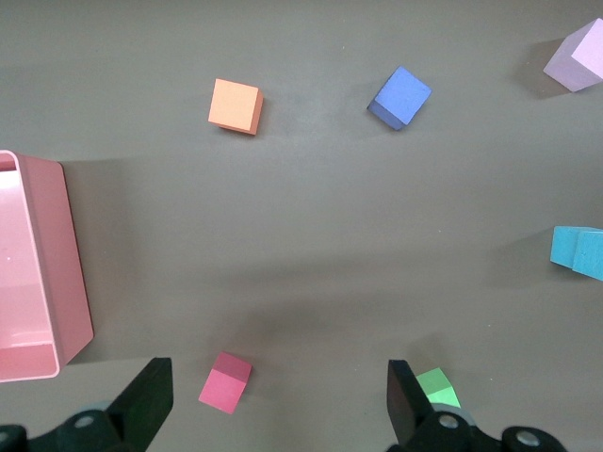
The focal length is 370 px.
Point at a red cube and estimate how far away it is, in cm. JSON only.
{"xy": [225, 381], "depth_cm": 56.8}
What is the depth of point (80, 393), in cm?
63.2
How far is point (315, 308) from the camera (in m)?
0.61
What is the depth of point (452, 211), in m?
0.59
